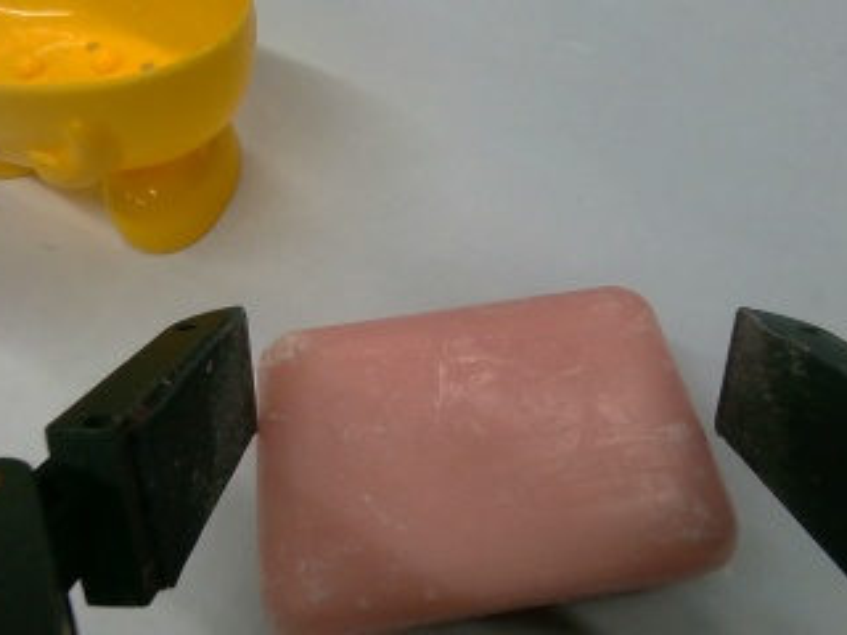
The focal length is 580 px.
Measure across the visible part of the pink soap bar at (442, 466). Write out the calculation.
Actual size ≈ 6.7 cm
Opposite edges: (260, 492), (700, 430)
Size in pixels = √((700 - 260)² + (492 - 430)²) = 444 px
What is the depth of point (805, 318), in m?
0.14
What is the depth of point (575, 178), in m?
0.16
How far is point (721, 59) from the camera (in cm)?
18.8
